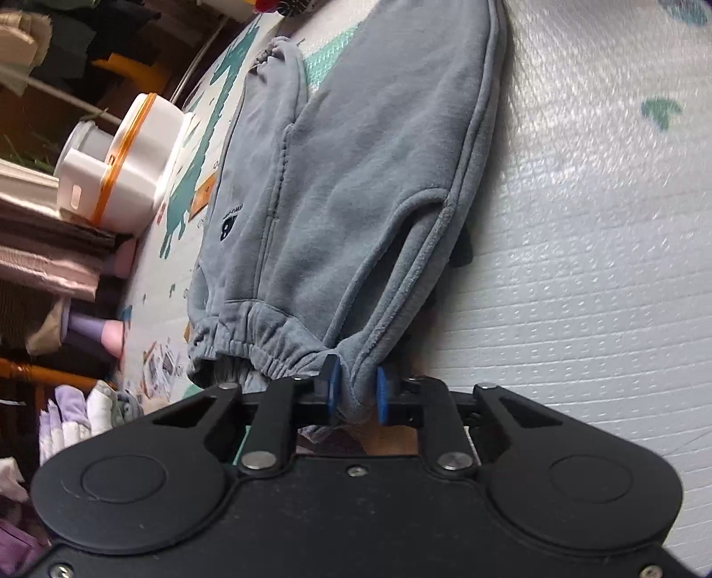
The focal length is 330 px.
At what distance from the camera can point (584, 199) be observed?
0.12 m

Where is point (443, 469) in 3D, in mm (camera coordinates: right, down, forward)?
(17, 36, 56)

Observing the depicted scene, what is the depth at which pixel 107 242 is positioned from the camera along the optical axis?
2.336 ft

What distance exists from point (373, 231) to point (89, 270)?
2.800ft

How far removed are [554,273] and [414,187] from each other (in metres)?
0.07

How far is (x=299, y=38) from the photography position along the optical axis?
407 mm

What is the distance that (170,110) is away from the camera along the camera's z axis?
72.5 cm

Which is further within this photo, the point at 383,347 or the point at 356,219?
the point at 356,219

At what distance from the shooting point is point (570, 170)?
0.411ft

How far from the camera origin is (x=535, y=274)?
129 mm

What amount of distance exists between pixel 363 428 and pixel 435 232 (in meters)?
0.10

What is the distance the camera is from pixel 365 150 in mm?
207

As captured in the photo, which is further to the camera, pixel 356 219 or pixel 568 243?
pixel 356 219

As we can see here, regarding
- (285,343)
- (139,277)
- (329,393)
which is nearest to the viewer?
(329,393)

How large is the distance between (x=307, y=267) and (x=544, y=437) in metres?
0.17

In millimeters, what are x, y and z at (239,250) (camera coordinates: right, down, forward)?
(-91, -27, 243)

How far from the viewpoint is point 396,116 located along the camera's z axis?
7.75 inches

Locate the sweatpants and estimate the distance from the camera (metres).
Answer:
(356,177), 0.200 metres

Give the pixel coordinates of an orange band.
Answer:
(118, 167)
